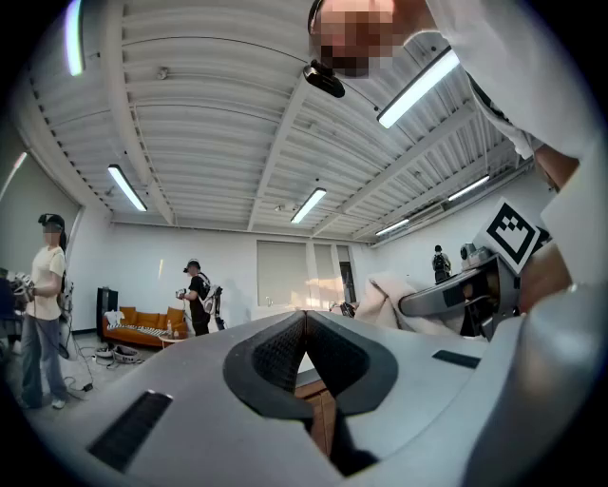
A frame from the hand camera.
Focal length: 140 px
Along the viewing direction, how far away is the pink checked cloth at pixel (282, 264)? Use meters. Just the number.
Pink checked cloth not visible

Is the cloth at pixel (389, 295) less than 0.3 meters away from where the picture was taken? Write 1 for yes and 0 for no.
1

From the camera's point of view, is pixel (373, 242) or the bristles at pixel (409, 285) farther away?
Not found

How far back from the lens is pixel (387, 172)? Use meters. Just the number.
2.31

